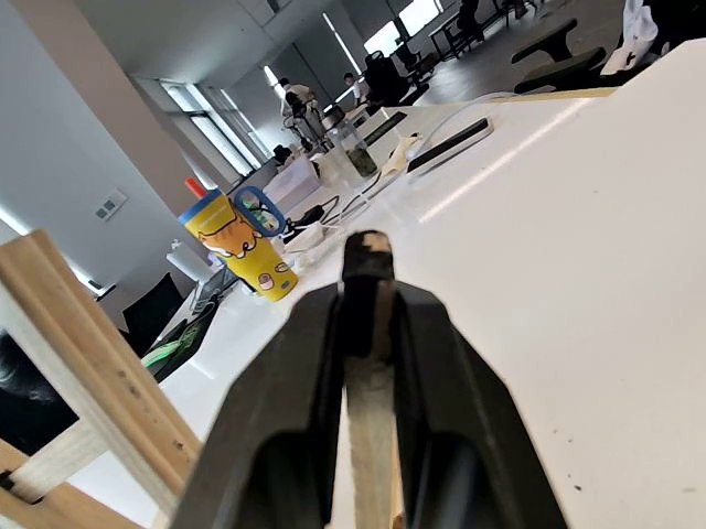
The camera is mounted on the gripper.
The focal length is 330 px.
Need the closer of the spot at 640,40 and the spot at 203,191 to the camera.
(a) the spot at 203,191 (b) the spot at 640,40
(a)
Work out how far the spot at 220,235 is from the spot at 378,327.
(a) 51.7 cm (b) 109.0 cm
(a)
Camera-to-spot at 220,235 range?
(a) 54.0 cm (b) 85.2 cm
(a)
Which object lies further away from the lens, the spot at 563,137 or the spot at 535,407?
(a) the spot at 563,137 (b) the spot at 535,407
(a)
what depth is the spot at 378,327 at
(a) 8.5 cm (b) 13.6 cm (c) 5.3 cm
(a)
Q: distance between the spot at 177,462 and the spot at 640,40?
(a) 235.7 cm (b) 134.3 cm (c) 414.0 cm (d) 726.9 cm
(b)
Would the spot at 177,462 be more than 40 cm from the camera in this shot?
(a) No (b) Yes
(a)
